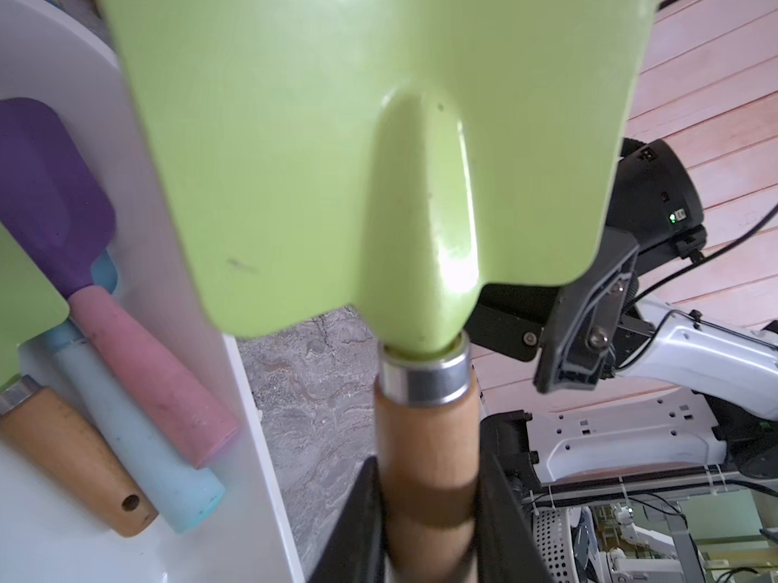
[request] Picture-wise, does getting the purple shovel seen at (25,150) to the wooden handle seen at (46,430) require moving it down or up?
[reply] down
[request] To be centred horizontally in the shot, must the wooden handle seen at (46,430) move to the right or to the left?
[reply] right
